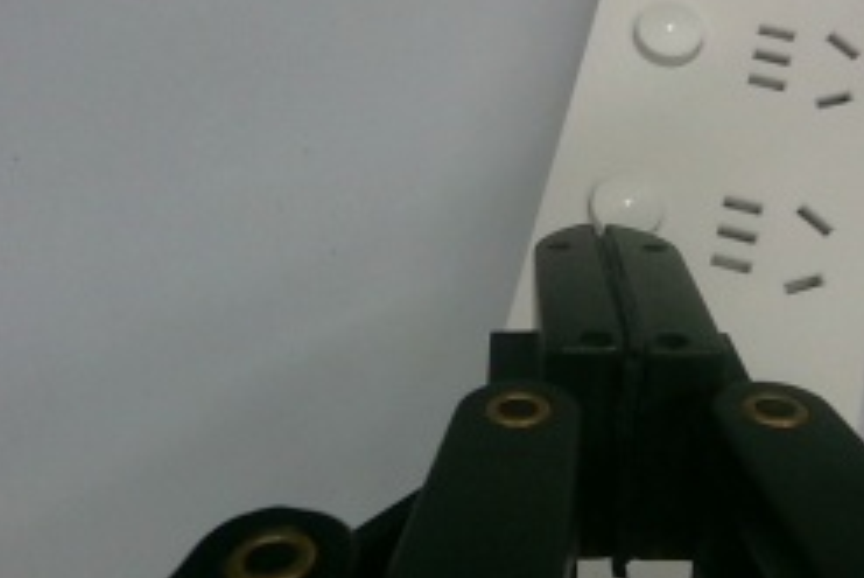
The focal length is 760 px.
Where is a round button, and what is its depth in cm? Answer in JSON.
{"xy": [666, 26], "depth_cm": 16.4}
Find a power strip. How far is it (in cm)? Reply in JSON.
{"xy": [732, 117], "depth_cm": 16.0}
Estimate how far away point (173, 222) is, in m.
0.183
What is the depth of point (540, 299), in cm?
9.5
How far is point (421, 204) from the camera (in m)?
0.185
